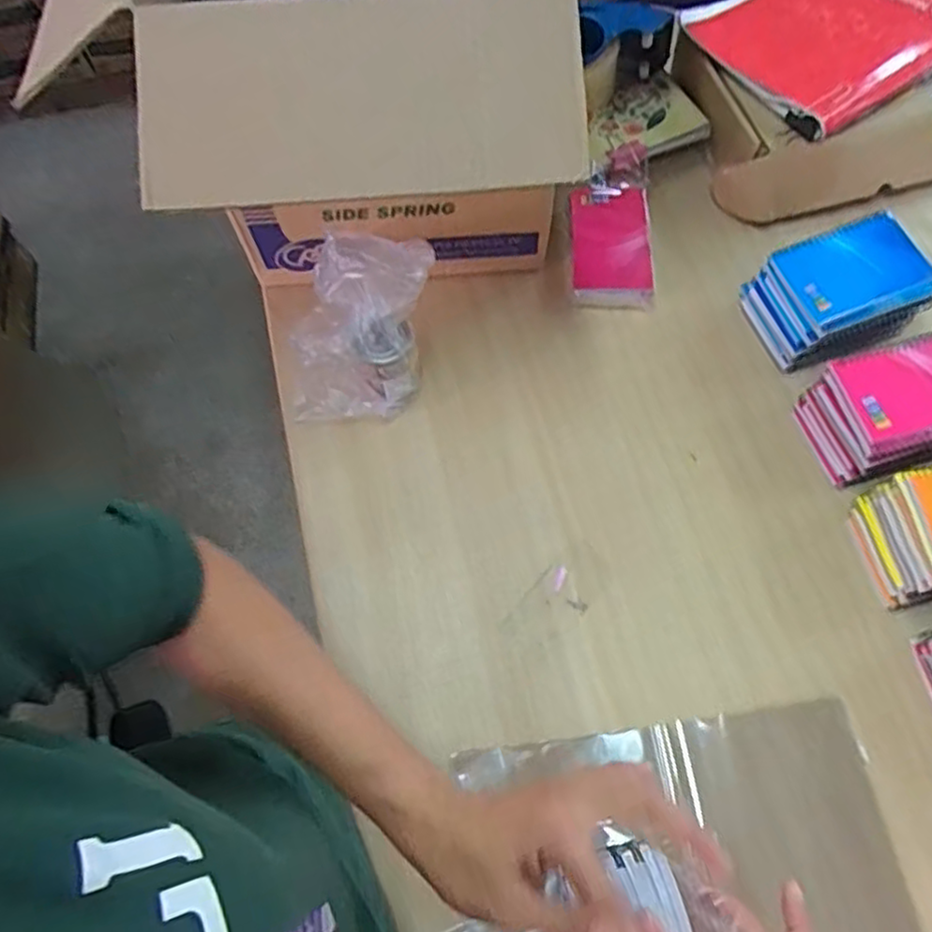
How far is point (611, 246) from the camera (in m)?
0.72
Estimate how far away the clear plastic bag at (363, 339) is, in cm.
60.5
